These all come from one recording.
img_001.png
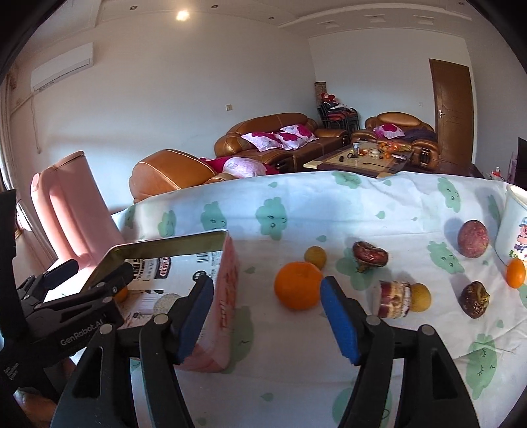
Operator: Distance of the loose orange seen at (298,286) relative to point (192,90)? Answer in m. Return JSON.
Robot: {"result_m": 2.76}
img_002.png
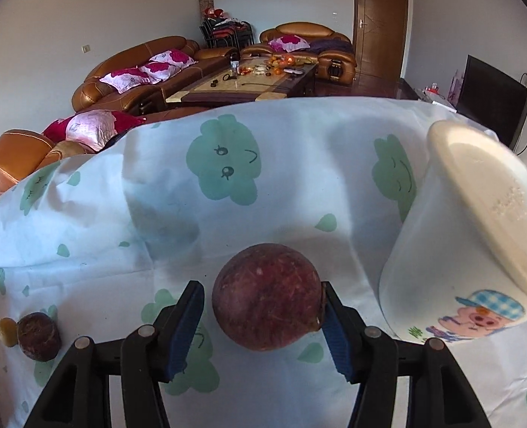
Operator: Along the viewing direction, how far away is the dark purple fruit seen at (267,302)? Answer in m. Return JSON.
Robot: {"result_m": 0.09}
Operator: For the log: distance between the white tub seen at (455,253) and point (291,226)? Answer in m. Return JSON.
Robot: {"result_m": 0.10}
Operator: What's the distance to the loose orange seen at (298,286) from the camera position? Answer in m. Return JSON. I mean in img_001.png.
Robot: {"result_m": 0.17}
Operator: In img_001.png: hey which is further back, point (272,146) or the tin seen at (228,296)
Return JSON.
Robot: {"result": "point (272,146)"}
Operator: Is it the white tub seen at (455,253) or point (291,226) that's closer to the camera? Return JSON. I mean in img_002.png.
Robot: {"result": "white tub seen at (455,253)"}
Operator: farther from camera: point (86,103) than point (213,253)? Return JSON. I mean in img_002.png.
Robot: {"result": true}
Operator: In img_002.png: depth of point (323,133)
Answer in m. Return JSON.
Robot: {"result_m": 0.15}
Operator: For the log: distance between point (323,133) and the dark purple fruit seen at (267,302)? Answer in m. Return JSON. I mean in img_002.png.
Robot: {"result_m": 0.12}
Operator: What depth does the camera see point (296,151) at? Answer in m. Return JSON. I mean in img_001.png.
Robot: {"result_m": 2.35}
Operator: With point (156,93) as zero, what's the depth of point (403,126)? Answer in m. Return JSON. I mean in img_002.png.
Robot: {"result_m": -1.54}
